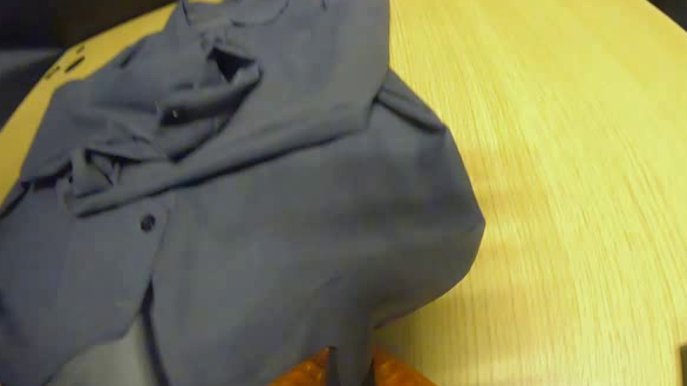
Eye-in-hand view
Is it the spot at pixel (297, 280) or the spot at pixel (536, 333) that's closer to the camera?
the spot at pixel (536, 333)
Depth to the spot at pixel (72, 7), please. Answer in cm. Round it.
approximately 53 cm
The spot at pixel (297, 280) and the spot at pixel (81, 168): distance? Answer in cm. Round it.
approximately 23 cm
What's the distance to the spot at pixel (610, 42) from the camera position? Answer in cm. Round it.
approximately 28 cm
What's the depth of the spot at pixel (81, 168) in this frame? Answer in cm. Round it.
approximately 28 cm
